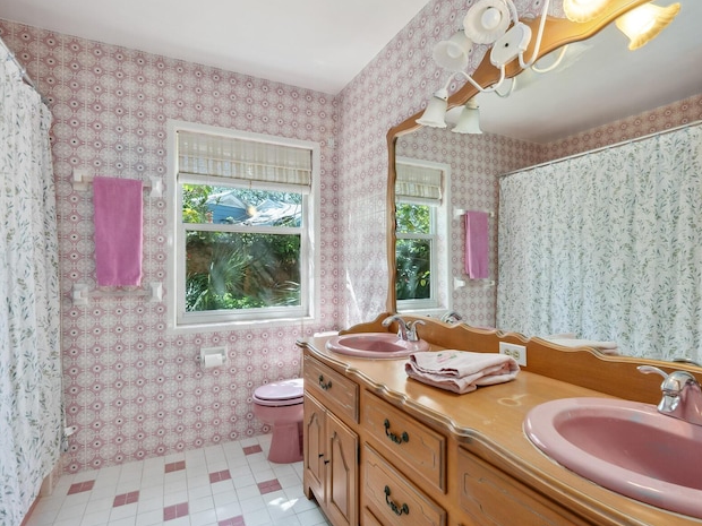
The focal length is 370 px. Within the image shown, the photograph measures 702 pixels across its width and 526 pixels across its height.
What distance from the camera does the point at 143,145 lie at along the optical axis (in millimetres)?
2347

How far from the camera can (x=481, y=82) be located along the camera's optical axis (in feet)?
5.19

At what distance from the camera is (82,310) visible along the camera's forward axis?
2.22 meters

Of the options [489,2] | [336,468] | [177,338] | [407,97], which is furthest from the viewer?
[177,338]

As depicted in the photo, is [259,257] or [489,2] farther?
[259,257]

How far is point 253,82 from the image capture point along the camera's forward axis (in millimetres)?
2628

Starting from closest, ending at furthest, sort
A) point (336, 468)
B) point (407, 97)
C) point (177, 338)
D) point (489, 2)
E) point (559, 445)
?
point (559, 445) < point (489, 2) < point (336, 468) < point (407, 97) < point (177, 338)

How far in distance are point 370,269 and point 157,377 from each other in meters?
1.55

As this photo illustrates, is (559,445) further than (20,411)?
No

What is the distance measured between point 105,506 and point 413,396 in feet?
6.25

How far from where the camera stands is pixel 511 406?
3.29ft

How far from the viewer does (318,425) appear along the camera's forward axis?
5.76 ft

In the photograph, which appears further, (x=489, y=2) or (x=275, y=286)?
(x=275, y=286)

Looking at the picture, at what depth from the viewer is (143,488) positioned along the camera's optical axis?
2.09 metres

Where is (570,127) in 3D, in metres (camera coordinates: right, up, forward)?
(0.77, 0.48, 1.30)

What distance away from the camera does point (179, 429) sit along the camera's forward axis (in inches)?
97.1

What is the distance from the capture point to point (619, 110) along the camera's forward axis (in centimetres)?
115

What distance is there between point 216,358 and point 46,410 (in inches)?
35.0

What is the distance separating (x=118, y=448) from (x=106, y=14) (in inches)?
99.9

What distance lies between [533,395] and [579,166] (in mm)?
780

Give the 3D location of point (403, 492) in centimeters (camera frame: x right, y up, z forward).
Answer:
(16, -70, 113)

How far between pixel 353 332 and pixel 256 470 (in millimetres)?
1077

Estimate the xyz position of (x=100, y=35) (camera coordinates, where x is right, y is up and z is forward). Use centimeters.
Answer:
(-148, 135, 217)
